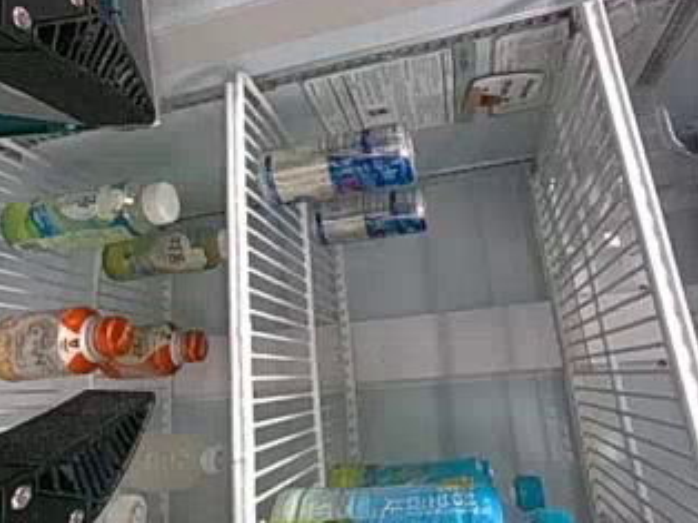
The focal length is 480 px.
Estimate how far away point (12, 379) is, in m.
0.446
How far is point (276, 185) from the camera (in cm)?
41.7
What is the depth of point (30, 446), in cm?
12.1
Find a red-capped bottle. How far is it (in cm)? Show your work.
Pixel: (45, 343)
Edges: (56, 312), (63, 374)
Size in the image = √((63 - 56)² + (374 - 312)²) = 62 px
Actual size ≈ 5.7 cm
Distance = focal length × actual size / size in the image = 480 × 5.7 / 62 = 44.1 cm
